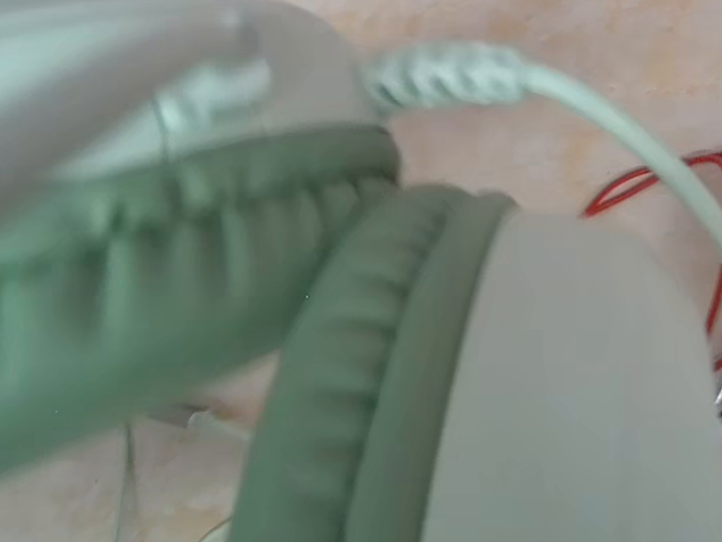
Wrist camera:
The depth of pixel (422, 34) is 47.0 centimetres.
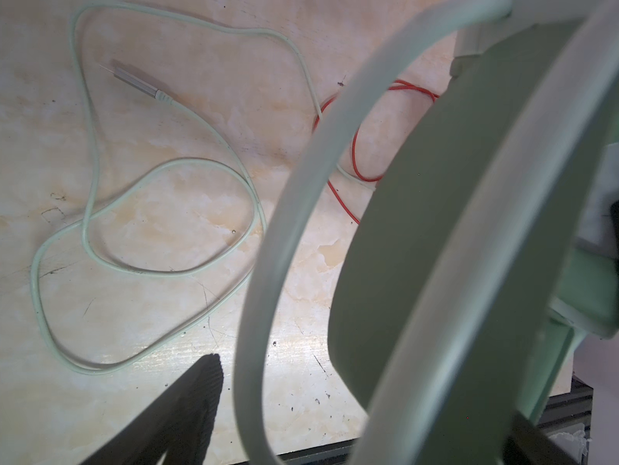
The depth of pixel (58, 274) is 23.8 centimetres.
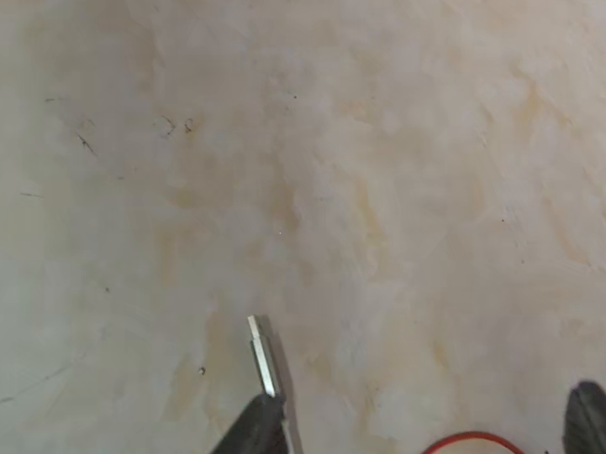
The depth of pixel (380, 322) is 36.5 centimetres.
